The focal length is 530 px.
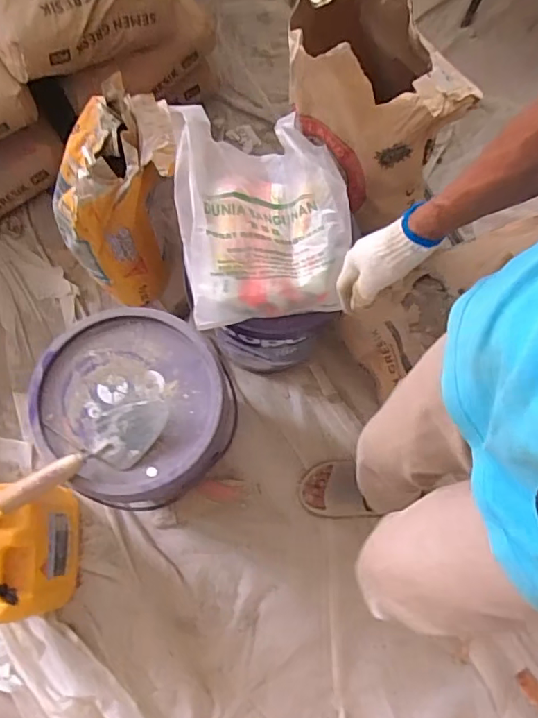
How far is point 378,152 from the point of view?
87.4cm

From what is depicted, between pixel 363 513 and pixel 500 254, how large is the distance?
0.635 m

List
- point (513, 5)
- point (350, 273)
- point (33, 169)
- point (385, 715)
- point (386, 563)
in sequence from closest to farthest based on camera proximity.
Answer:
point (386, 563), point (350, 273), point (385, 715), point (33, 169), point (513, 5)

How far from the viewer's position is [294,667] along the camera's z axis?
1024 mm

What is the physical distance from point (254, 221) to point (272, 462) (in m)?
0.538

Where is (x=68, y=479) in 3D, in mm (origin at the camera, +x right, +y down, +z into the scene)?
(-293, 176, 754)

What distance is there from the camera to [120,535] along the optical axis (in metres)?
1.066

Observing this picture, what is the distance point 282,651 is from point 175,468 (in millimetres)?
505

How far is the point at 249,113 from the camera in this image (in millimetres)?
1398

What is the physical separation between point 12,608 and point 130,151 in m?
0.782

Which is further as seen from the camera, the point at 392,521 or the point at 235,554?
the point at 235,554

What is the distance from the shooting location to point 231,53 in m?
1.441

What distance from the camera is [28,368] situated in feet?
3.886

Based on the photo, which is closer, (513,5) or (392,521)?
(392,521)

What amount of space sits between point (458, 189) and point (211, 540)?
84.6 cm

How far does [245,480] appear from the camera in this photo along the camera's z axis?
112.8 cm

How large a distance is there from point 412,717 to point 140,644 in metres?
0.521

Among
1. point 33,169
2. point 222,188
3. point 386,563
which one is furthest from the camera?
point 33,169

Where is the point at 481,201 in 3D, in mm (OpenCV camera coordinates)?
(204, -151, 513)

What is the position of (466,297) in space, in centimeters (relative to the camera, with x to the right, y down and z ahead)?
(20.3, -6.2, 54.8)

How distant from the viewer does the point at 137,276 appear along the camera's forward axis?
112.3 centimetres

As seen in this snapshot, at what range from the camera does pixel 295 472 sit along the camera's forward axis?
3.706 feet

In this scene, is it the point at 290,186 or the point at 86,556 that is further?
the point at 86,556
